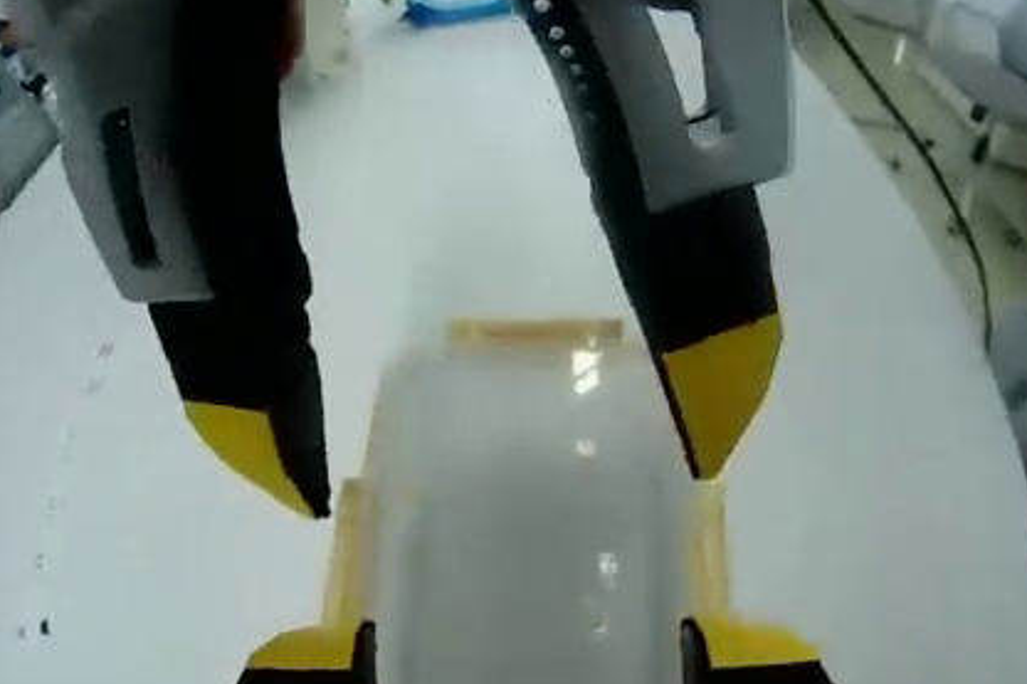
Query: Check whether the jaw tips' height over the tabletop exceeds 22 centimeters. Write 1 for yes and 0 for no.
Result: 0.
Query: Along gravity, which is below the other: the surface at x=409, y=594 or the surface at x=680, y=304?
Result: The surface at x=409, y=594 is lower.
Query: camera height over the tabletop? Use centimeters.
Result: It's 21.9 centimeters up.
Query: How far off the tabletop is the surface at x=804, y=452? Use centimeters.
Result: Its height is 0.0 centimeters.
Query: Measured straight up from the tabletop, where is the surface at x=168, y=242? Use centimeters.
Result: Its height is 17.6 centimeters.
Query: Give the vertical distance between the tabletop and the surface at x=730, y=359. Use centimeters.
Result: Its height is 14.2 centimeters.
